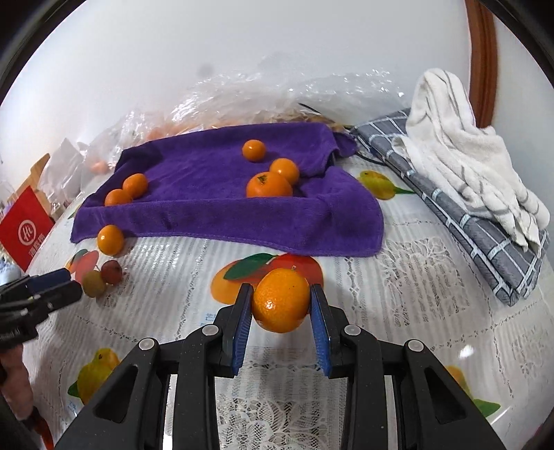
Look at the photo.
Operator: At which pixel can you see a purple towel, and how far away, in cm?
Robot: (221, 211), 17.0 cm
Operator: what depth is the surface at (336, 319) at
Robot: Roughly 8.4 cm
